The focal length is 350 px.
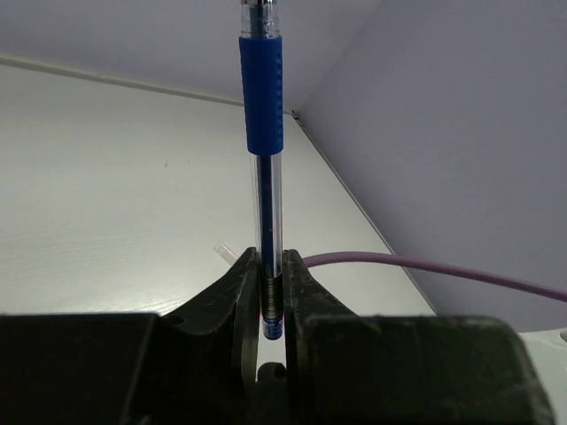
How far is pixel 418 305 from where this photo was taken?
72.9 centimetres

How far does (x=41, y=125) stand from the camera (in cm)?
46.7

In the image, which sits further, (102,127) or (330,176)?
(330,176)

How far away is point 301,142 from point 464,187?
0.40m

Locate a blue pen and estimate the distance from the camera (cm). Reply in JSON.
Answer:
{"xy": [263, 133], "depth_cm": 9.4}

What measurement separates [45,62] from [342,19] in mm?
618

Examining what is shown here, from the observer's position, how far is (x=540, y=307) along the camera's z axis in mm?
660

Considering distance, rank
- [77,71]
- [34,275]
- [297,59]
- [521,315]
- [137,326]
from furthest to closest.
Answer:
[297,59] → [521,315] → [77,71] → [34,275] → [137,326]

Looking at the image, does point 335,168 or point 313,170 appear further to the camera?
point 335,168

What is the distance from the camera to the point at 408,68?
0.79 meters

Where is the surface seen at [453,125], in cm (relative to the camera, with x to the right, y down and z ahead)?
(35.7, -19.7, 73.6)

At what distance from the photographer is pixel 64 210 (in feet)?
1.35

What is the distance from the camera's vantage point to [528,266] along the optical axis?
2.191 feet

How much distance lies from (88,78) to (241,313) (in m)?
0.66

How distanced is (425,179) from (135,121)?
0.61m

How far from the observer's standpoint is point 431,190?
0.78 meters

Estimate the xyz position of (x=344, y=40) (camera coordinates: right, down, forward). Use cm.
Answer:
(14.6, -44.7, 86.8)

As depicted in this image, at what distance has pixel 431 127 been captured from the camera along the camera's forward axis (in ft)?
2.52
